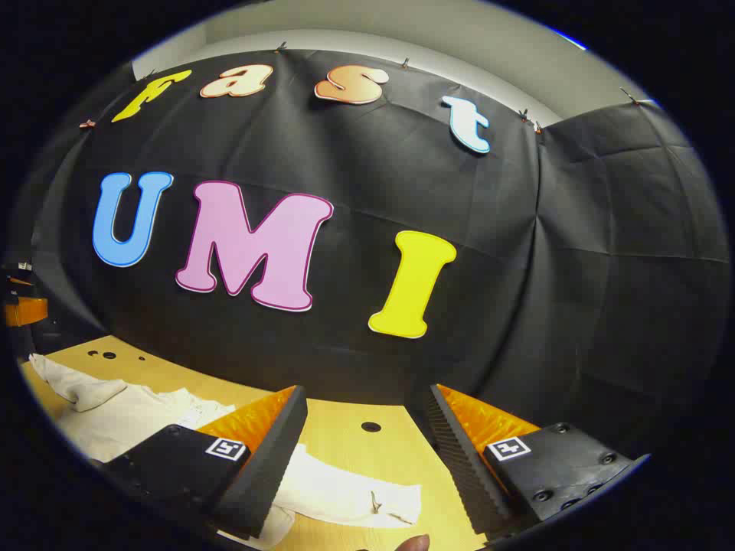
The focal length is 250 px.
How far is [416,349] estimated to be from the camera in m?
0.668

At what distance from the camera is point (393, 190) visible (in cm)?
61.5

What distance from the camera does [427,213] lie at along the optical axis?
635 mm

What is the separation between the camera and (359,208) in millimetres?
597

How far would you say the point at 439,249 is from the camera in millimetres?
631

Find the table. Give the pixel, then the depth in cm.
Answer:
[339, 432], 48.4 cm

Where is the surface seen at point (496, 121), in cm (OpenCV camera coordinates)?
(55.9, -75.9, 74.5)

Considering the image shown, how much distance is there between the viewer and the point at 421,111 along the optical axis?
0.661 metres

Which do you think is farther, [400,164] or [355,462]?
[400,164]

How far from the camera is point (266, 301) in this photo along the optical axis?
559mm

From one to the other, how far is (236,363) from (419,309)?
54.0 centimetres

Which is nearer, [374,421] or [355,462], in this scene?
[355,462]

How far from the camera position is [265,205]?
548 mm

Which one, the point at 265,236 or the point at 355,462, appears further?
the point at 265,236

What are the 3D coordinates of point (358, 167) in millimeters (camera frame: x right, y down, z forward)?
(-22, -326, 597)

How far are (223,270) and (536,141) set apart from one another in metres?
1.377

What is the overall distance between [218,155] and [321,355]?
69.7 cm

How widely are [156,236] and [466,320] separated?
35.90 inches
